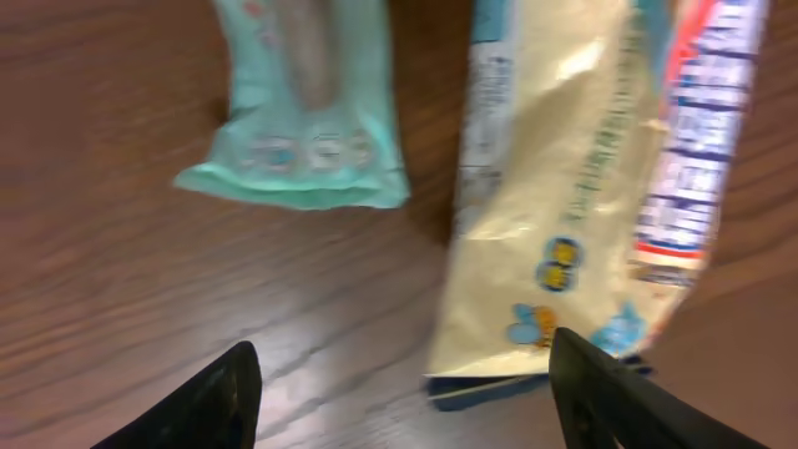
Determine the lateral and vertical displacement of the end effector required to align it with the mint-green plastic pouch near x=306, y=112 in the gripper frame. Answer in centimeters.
2.9 cm left, 4.9 cm up.
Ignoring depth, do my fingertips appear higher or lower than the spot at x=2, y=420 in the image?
Higher.
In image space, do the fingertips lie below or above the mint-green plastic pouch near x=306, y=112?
Below.
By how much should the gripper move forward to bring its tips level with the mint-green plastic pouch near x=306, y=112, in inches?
About 2.5 in.
